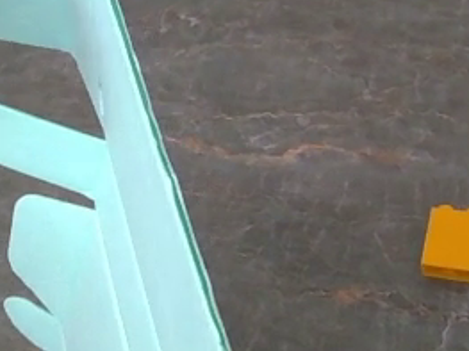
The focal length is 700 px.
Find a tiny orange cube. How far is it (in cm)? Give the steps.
Location: (455, 234)
Opposite edges: (448, 278), (458, 209)
Size in pixels = sqrt((458 - 448)^2 + (278 - 209)^2) = 70 px
Actual size: about 4.2 cm
Depth = focal length * actual size / size in pixels = 700 * 4.2 / 70 = 42.0 cm
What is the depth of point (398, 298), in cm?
40.8
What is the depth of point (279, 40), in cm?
53.4
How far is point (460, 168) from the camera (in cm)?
44.0
